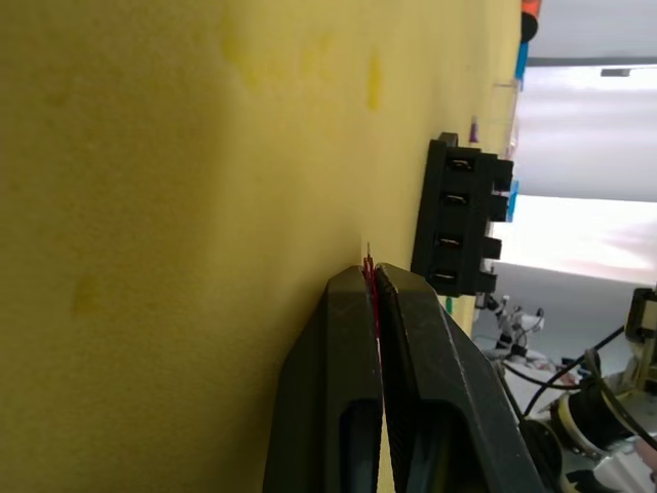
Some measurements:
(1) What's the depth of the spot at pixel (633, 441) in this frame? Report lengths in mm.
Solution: That's 365 mm.
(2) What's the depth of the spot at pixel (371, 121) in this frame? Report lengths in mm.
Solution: That's 103 mm.
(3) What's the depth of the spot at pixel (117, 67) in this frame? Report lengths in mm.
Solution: That's 45 mm.
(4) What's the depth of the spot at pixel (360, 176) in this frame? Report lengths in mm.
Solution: That's 103 mm.
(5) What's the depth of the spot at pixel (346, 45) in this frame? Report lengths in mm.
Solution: That's 85 mm.
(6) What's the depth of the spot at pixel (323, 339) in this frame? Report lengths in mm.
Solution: That's 69 mm.
